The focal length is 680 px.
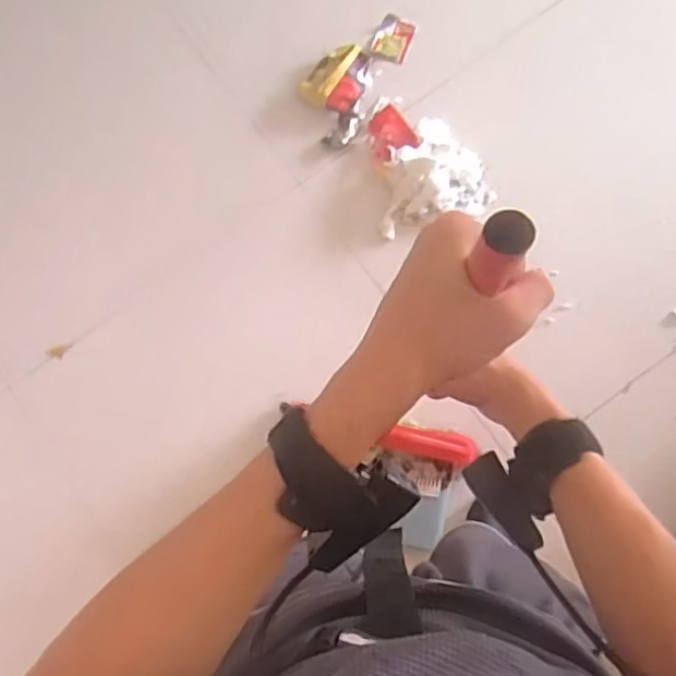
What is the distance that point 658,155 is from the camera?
166.2 cm

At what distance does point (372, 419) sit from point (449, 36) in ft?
5.21

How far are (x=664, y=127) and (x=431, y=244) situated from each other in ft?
5.25

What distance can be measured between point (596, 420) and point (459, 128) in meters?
0.75

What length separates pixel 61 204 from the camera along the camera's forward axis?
5.484 feet

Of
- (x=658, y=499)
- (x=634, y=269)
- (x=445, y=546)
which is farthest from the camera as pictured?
(x=634, y=269)

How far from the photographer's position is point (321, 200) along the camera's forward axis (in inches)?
64.06

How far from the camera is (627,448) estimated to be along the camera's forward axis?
1443 mm

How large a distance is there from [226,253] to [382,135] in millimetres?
518

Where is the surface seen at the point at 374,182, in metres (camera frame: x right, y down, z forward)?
(0.084, -0.358, 1.569)

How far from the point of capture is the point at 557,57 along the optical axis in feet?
5.61

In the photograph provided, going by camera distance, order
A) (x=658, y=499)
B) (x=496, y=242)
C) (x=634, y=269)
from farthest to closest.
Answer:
(x=634, y=269), (x=658, y=499), (x=496, y=242)

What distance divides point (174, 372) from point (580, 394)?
978mm

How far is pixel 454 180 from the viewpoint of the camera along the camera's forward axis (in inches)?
60.75

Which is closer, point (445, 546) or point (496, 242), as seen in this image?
point (496, 242)

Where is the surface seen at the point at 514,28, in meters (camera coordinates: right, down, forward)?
(0.439, -0.770, 1.698)

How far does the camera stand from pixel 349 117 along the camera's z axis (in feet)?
5.25

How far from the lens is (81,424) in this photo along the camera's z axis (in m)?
1.59

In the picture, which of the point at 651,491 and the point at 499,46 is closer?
the point at 651,491

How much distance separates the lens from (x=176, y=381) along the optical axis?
68.00 inches

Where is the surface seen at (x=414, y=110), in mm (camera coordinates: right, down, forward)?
(184, -546, 1636)

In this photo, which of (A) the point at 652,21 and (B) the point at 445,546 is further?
(A) the point at 652,21

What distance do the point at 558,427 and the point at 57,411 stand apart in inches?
54.32
